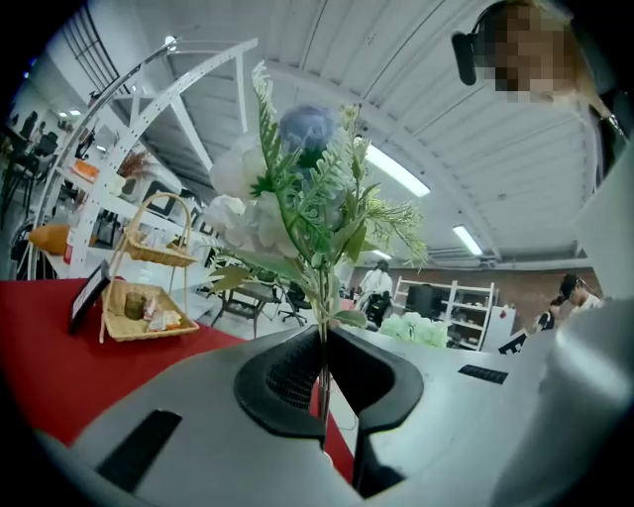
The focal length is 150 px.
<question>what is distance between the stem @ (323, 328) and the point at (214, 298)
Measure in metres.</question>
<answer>About 2.738 m</answer>
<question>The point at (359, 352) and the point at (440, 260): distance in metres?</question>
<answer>About 4.965 m</answer>
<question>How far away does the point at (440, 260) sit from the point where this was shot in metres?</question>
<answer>About 3.668 m</answer>
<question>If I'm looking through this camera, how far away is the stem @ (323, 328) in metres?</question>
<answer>About 0.100 m</answer>
